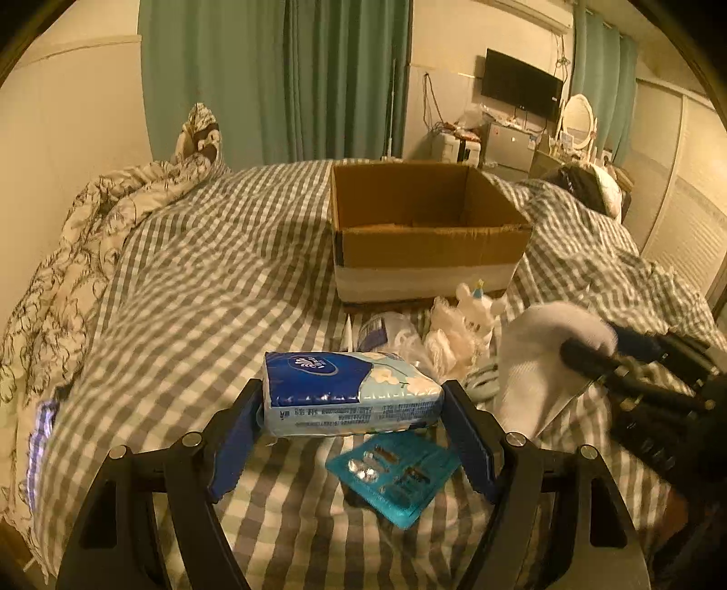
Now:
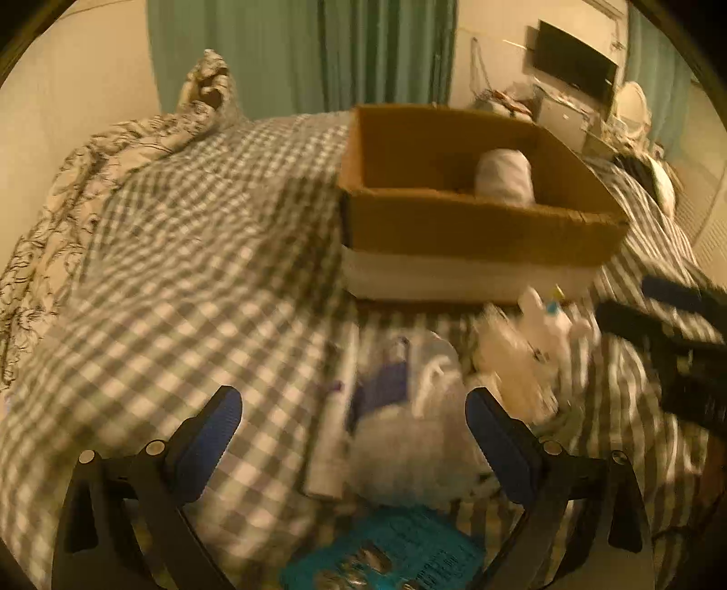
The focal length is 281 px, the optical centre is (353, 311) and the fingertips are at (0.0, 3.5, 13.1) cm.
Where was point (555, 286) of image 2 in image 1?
[478, 280]
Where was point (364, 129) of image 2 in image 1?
[337, 182]
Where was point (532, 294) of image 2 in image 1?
[463, 287]
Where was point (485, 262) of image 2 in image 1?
[427, 268]
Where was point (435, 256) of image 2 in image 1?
[394, 268]
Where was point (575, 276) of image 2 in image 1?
[499, 271]
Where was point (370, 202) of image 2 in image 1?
[353, 236]
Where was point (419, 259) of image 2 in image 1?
[385, 271]
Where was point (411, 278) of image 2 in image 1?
[381, 284]
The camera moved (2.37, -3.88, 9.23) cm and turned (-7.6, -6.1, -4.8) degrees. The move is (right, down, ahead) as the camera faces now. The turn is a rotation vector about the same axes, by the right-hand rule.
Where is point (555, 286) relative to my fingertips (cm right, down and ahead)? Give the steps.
Match in image 1: (478, 280)
Lens distortion: too large to triangulate
Depth ≈ 17.7 cm
Right of the camera ≈ 15.8 cm
Down from the camera ≈ -1.9 cm
Offset = (right, down, depth) − fingertips = (15.8, -1.9, 17.7) − (0.0, 3.5, 13.1) = (15.8, -5.4, 4.6) cm
Would closing now pinch that exact spot? no
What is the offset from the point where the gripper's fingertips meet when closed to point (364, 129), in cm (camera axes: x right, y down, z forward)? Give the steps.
Match in image 1: (337, 182)
Lens distortion: significant, but it mostly cancels in the depth
With the camera's turn undone = (337, 182) rotated by (7.6, 6.1, 4.8) degrees = (380, 134)
Shift in x = 380 − 364 = 16 px
Pixels from centre = 380 − 353 = 27 px
Depth = (focal length × move right − pixels from centre × move ahead) / shift = (281 × 2.37 − 27 × 9.23) / 16 = (665.97 − 249.21) / 16 = 416.76 / 16 = 26.0 cm
Right of the camera ≈ 1.2 cm
Down from the camera ≈ -19.9 cm
Offset = (right, down, depth) − fingertips = (1.2, -19.9, 26.0) − (0.0, 3.5, 13.1) = (1.2, -23.4, 12.9) cm
Would closing now pinch that exact spot? no
